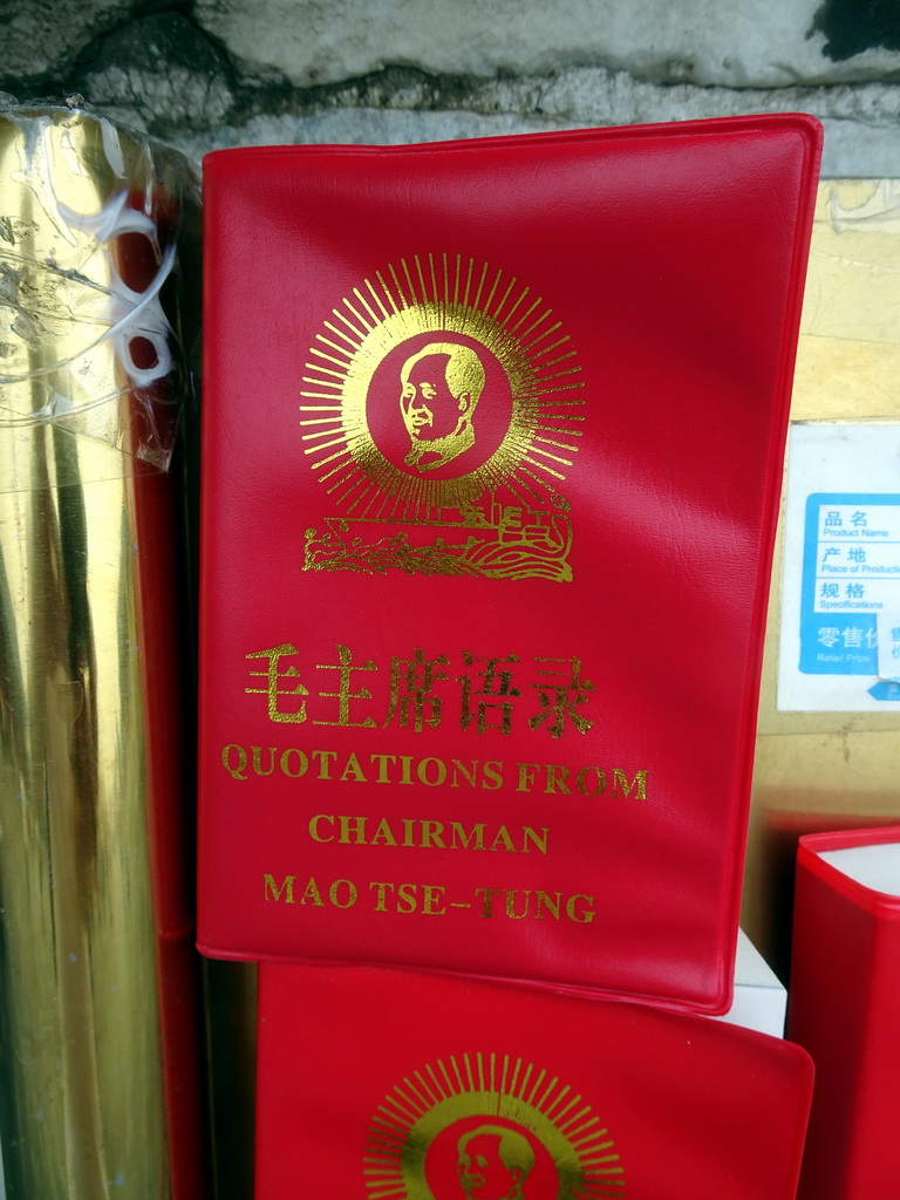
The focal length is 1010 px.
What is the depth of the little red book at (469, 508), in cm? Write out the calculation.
Opposite edges: (509, 136), (509, 982)
Actual size: about 13.4 cm
Apparent size = 982 - 136 = 846 px
Distance from the camera = focal length * actual size / apparent size = 1010 * 13.4 / 846 = 16.0 cm
